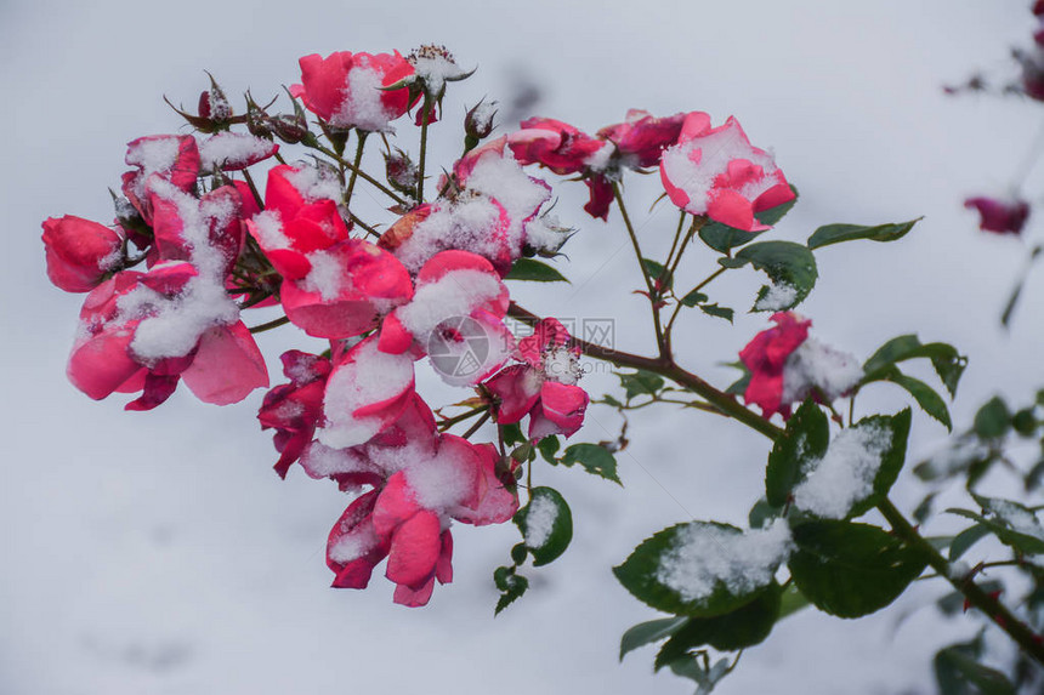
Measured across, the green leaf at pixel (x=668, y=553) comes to 27 millimeters.
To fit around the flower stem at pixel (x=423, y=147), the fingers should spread 2 millimeters.
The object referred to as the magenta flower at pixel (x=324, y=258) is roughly 51 millimeters long.
